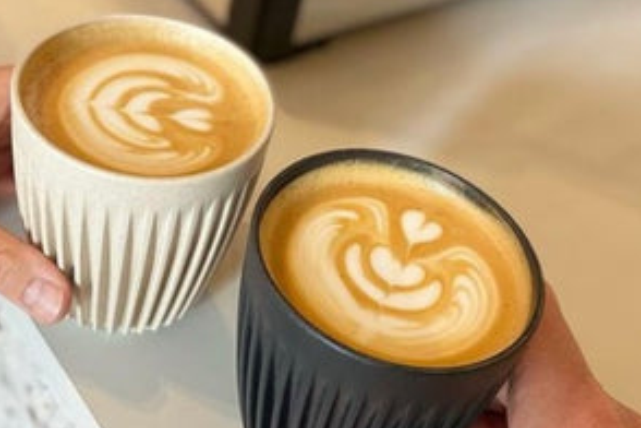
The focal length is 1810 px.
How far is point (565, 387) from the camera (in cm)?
55.8
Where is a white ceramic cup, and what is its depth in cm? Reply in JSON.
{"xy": [134, 212], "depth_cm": 53.6}
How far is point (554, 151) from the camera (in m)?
0.719
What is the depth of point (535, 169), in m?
0.708
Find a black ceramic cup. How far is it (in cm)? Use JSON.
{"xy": [352, 385], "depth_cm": 50.2}
